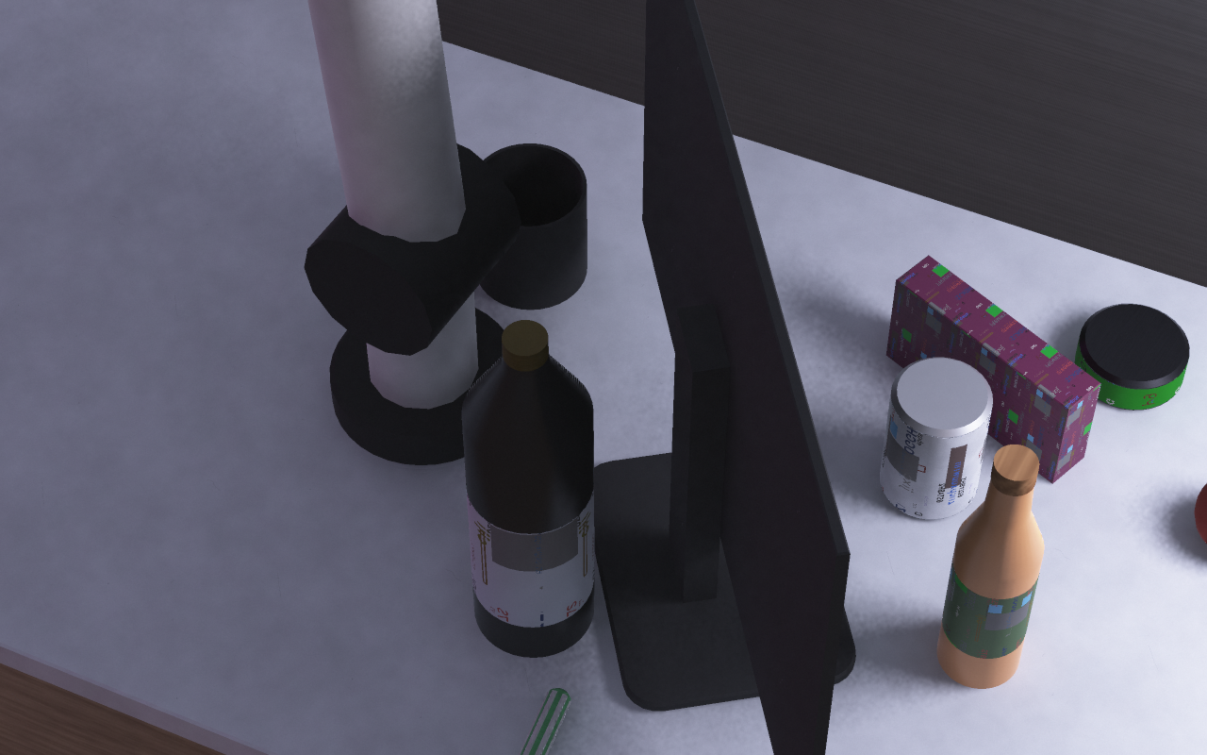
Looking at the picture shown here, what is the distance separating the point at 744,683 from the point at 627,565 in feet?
0.430

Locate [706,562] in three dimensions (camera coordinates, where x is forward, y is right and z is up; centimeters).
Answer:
(194.9, 7.4, -13.2)

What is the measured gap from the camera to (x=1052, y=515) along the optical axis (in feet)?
6.711

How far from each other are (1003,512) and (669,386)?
1.275ft

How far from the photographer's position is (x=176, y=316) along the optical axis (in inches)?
85.25

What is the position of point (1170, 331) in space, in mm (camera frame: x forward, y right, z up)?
(2111, 439, 35)

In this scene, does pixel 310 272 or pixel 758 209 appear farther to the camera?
pixel 758 209

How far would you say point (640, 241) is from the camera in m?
2.215

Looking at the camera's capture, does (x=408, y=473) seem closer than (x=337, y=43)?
No

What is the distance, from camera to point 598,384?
2.123 m

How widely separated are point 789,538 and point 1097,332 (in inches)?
21.76

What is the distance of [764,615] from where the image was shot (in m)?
1.786

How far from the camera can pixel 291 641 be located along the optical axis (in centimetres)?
197.6

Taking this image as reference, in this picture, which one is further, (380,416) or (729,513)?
(380,416)

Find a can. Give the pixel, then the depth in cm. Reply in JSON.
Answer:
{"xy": [935, 438], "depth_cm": 196.0}

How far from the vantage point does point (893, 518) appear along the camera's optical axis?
2.044 m

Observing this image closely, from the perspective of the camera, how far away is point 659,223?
2.027 m

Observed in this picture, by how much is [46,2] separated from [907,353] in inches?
32.78
